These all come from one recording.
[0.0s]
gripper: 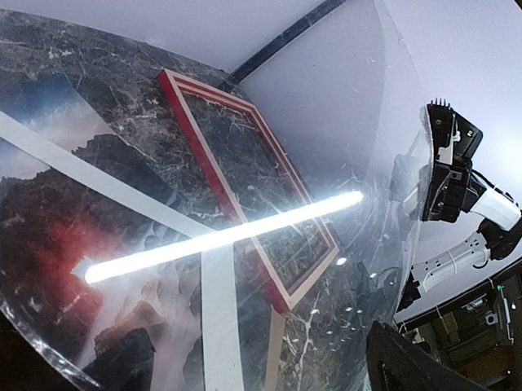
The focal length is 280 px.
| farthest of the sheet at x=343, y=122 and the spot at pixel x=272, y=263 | The sheet at x=343, y=122. |
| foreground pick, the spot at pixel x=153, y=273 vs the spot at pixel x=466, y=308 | The spot at pixel x=153, y=273. |
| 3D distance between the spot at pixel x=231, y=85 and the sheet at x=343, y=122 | 34.1 centimetres. |
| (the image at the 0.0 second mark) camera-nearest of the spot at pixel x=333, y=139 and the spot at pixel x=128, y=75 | The spot at pixel x=128, y=75. |
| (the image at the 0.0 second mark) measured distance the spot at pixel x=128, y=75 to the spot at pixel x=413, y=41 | 77.1 centimetres. |
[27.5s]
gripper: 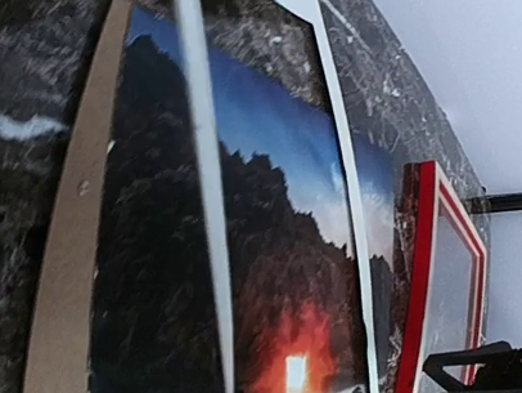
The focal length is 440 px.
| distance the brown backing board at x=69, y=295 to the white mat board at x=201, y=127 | 10.5 centimetres. |
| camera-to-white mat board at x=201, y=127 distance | 21.7 centimetres. |
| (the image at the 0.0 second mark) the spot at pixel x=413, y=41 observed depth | 64.7 centimetres. |
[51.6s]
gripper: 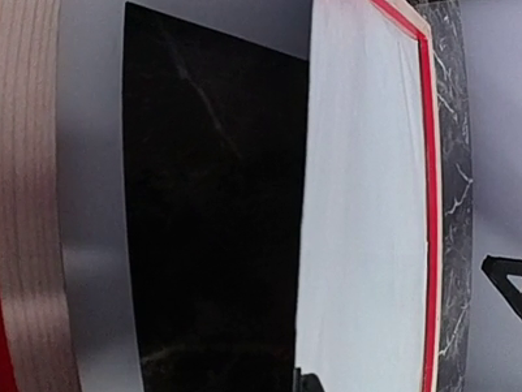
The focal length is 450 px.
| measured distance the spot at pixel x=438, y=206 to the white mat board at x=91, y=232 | 30.5 centimetres. |
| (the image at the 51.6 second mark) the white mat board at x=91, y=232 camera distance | 11.5 centimetres. |
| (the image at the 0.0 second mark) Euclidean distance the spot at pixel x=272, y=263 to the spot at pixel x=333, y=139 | 51.7 centimetres. |
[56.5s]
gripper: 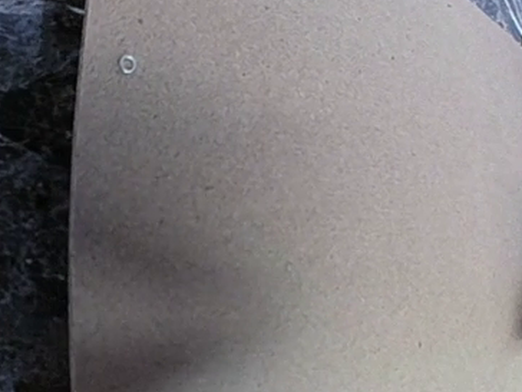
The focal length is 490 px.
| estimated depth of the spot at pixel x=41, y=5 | 11.4 centimetres. |
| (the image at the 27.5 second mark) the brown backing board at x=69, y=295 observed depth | 15.3 centimetres. |
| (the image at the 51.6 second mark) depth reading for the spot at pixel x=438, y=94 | 42.5 centimetres. |
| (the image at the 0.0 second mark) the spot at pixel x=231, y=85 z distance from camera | 74.2 centimetres. |
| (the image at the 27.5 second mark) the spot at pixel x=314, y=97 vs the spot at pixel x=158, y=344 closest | The spot at pixel x=158, y=344. |
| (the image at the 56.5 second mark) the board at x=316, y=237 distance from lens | 15.8 centimetres. |
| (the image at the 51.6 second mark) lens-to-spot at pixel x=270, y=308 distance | 18.4 centimetres. |
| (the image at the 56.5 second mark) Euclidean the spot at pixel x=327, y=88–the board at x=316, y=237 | 5.2 centimetres. |
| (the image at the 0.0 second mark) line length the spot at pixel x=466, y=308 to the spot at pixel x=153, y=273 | 94.2 centimetres. |
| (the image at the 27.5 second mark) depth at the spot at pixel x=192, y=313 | 20.2 centimetres. |
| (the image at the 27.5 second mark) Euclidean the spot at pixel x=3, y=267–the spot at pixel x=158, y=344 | 7.7 centimetres. |
